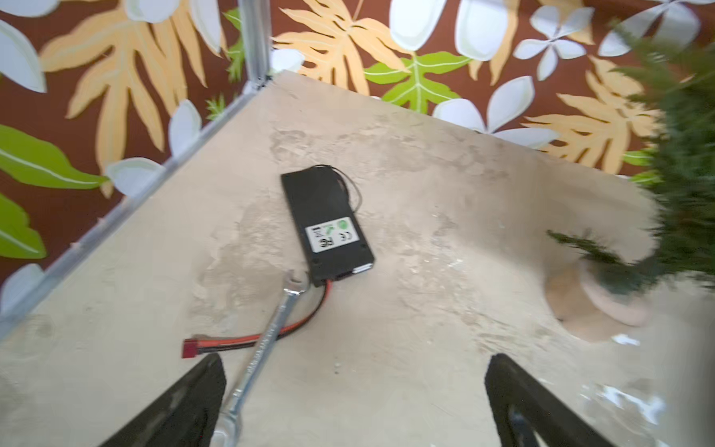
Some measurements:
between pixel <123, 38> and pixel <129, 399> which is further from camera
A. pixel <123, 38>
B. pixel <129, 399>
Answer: A. pixel <123, 38>
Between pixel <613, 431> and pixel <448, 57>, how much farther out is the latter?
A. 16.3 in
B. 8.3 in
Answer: B. 8.3 in
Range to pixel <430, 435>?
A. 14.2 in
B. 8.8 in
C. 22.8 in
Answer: B. 8.8 in
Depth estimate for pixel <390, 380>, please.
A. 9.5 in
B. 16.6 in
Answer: A. 9.5 in
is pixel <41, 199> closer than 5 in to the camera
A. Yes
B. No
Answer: B. No
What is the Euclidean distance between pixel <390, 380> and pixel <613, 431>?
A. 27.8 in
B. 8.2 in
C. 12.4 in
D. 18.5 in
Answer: B. 8.2 in
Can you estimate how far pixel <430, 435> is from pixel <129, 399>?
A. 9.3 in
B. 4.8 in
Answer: A. 9.3 in
